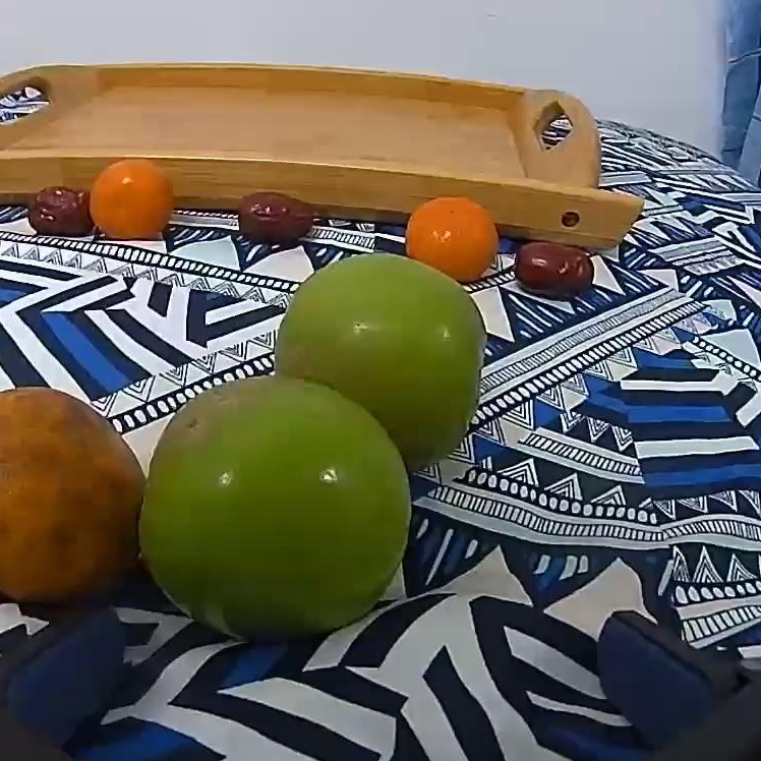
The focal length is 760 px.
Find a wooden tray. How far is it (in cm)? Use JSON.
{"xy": [355, 170], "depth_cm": 30.7}
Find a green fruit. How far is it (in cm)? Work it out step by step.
Pixel: (276, 496)
Endpoints: (145, 486), (407, 532)
Apparent span = sqrt((407 - 145)**2 + (532 - 486)**2) = 266 px
Real span ~ 5.3 cm
Depth = focal length * real span / apparent span = 760 * 5.3 / 266 = 15.1 cm
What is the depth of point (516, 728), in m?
0.128
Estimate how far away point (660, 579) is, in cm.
17.2
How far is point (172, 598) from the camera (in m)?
0.150
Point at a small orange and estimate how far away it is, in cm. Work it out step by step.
Pixel: (451, 235)
Endpoints: (413, 215), (495, 256)
Apparent span = sqrt((495 - 413)**2 + (256 - 215)**2) = 92 px
Real span ~ 3.5 cm
Depth = focal length * real span / apparent span = 760 * 3.5 / 92 = 28.9 cm
